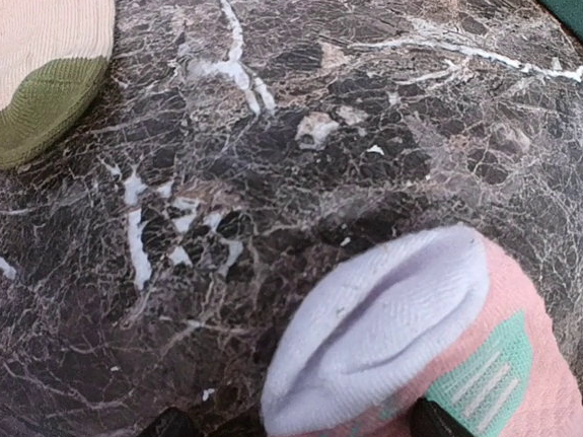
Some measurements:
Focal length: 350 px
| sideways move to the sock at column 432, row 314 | Right by 3.2cm |
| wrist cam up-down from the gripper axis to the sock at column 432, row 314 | Up by 3.4cm |
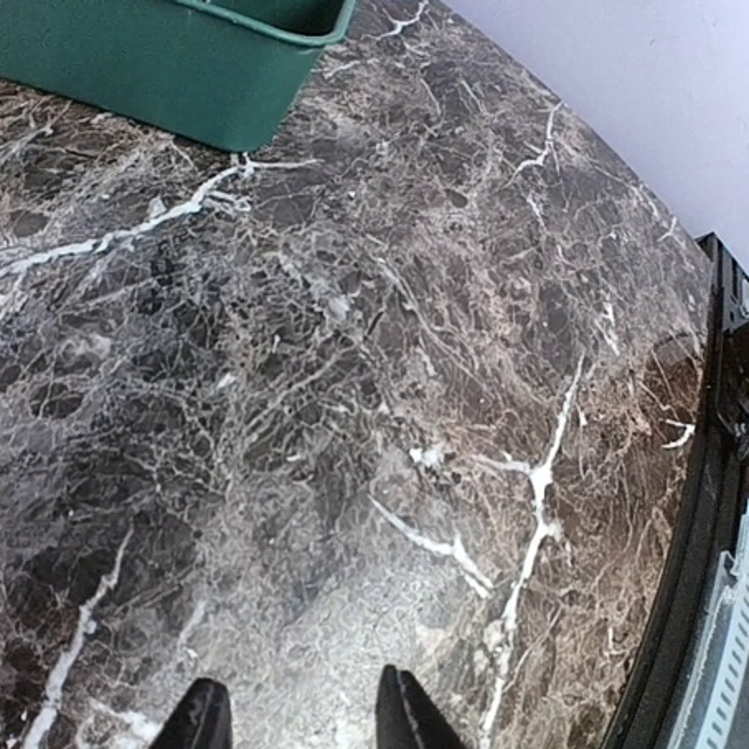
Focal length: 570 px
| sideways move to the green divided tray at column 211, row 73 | Left by 3.8cm |
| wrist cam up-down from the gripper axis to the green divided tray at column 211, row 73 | Up by 12.6cm |
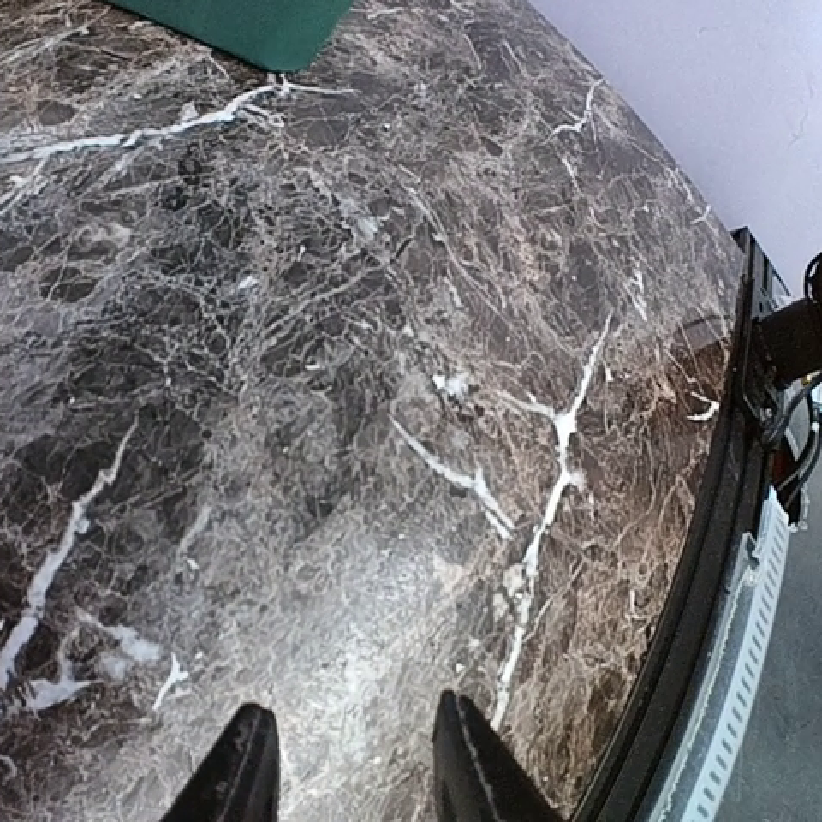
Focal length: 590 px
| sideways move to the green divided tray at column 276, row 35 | Left by 3.4cm |
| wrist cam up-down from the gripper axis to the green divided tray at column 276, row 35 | Up by 15.1cm |
